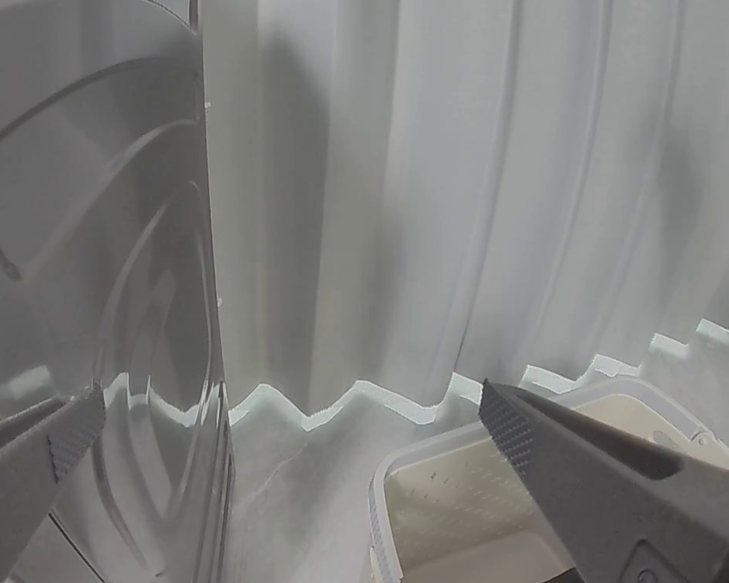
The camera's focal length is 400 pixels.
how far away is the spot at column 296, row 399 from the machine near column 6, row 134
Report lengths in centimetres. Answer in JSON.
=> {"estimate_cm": 77.8}
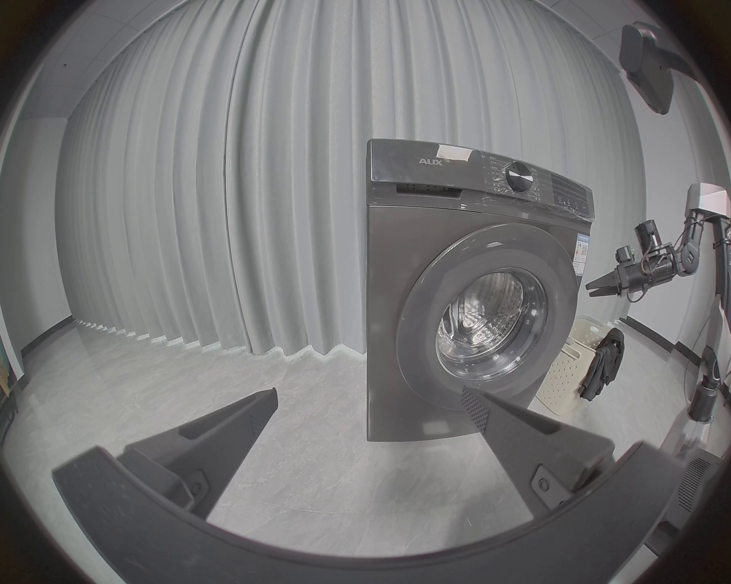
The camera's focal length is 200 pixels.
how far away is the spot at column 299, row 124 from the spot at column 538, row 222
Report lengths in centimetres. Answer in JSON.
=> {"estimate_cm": 92.3}
